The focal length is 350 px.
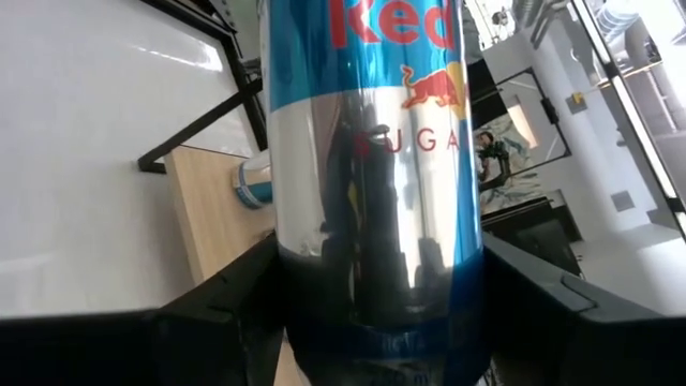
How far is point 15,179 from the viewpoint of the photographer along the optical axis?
9.31 inches

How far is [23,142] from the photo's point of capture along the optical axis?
25.0cm

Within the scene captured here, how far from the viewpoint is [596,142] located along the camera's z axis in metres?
1.892

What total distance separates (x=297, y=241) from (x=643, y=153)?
2120 millimetres

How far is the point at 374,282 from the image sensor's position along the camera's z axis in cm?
7.3

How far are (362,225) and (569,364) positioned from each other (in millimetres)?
48

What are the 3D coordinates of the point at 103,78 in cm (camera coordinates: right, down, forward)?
(-23.1, -11.0, 33.2)

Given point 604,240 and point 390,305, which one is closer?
point 390,305

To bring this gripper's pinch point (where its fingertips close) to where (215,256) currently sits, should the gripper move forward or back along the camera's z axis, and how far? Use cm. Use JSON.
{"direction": "forward", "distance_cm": 20.2}

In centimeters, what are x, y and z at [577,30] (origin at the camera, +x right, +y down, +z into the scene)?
(129.8, -89.4, 189.2)

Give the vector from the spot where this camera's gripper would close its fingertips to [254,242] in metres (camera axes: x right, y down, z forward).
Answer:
(-0.103, 0.035, 0.256)

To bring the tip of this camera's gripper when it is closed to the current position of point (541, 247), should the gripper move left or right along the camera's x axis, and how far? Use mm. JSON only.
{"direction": "right", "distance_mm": 1037}

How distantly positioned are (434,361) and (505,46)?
2.550m

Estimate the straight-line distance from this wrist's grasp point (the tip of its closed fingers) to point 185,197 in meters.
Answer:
0.243

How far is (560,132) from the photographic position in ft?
6.490

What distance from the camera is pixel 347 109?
0.074 meters

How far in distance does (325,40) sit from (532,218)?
6.949 feet

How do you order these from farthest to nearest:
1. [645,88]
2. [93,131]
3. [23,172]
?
1. [645,88]
2. [93,131]
3. [23,172]

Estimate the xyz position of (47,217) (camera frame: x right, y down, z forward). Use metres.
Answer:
(-0.210, 0.018, 0.244)

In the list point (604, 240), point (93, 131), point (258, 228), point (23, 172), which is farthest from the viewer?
point (604, 240)

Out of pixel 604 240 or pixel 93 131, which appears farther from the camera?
pixel 604 240

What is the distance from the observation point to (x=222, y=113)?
278 millimetres

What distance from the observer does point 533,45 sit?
211.1cm

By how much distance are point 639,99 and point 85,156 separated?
217.7cm

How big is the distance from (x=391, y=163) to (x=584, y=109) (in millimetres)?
2346

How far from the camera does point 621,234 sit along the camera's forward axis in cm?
179.8

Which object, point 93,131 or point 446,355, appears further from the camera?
point 93,131
